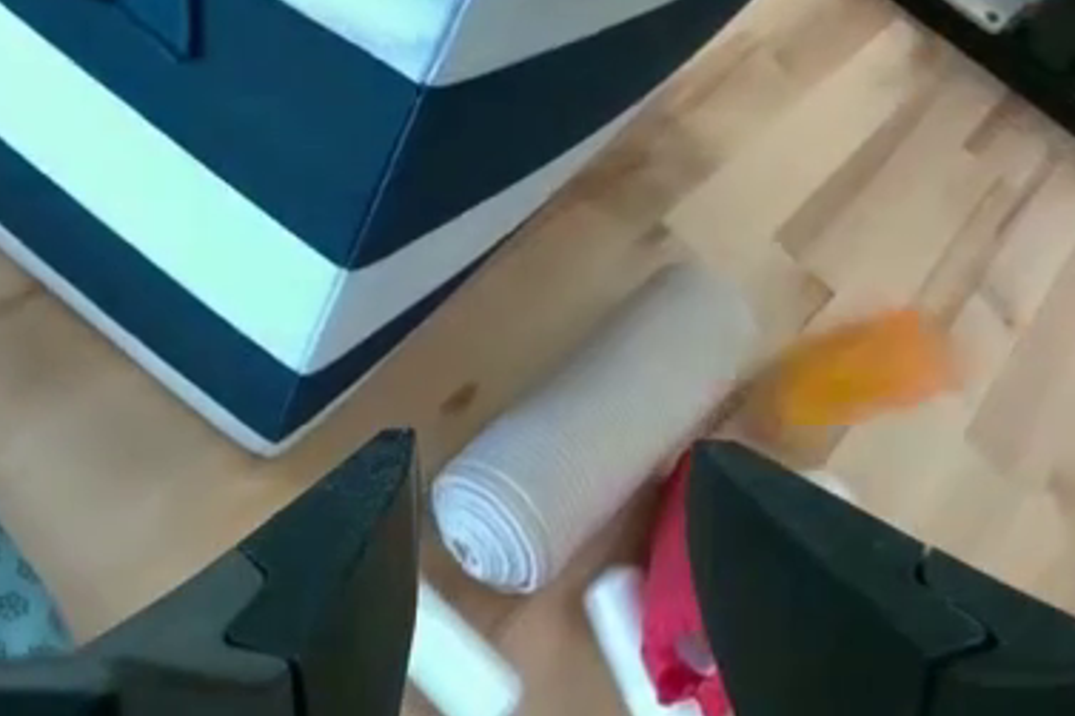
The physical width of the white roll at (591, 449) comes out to 0.050 m.
